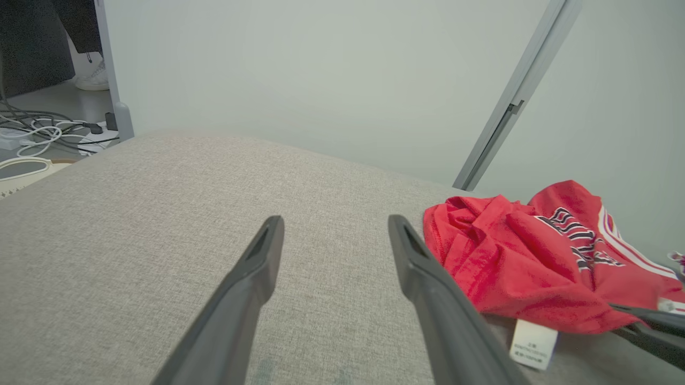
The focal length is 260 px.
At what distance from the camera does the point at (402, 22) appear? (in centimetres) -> ~54.7 cm
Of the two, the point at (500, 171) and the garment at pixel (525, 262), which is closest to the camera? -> the garment at pixel (525, 262)
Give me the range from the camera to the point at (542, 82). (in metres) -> ~0.587 m
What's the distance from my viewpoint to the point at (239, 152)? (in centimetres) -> ~37.3 cm
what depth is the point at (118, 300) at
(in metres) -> ~0.161 m
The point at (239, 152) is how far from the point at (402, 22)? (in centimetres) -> ~45.1 cm
